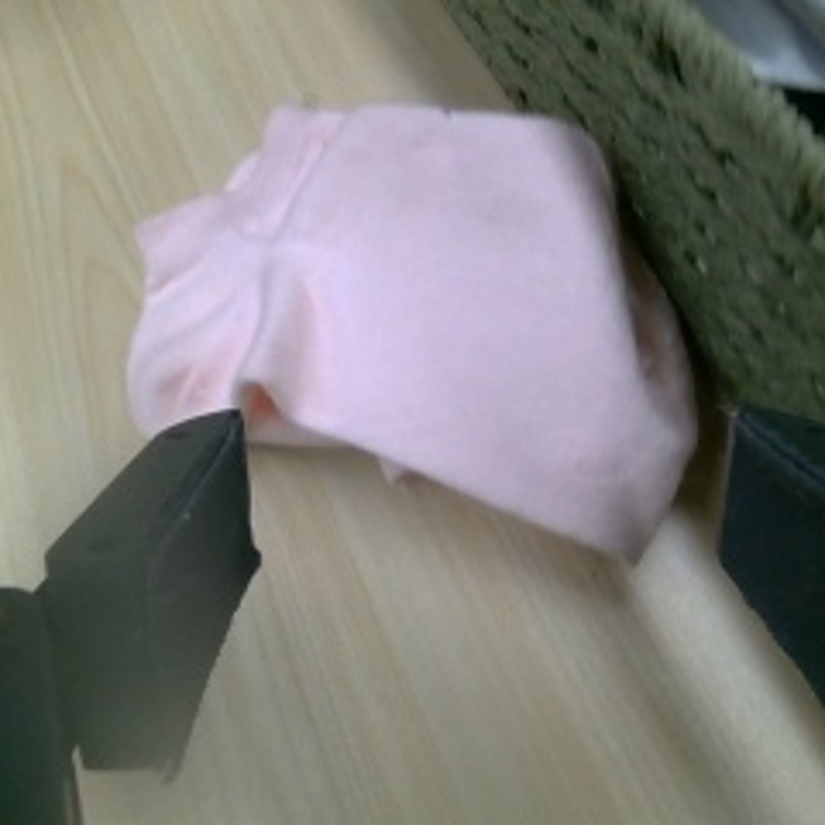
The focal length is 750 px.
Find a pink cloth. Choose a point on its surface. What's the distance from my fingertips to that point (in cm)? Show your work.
Where the fingertips would meet: pixel (480, 455), depth ≈ 11.2 cm
Pink cloth: pixel (417, 311), depth ≈ 16.1 cm
Ahead = object depth − fingertip depth = 16.1 − 11.2 = 4.9 cm
Right of the fingertips ≈ -1.0 cm
Down from the fingertips ≈ -2.8 cm
Straight-line distance = √(ahead² + right² + down²) = √(4.9² + (-1.0)² + (-2.8)²) = 5.7 cm
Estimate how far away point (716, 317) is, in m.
0.156
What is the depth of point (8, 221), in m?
0.236
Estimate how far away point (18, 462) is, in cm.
20.1
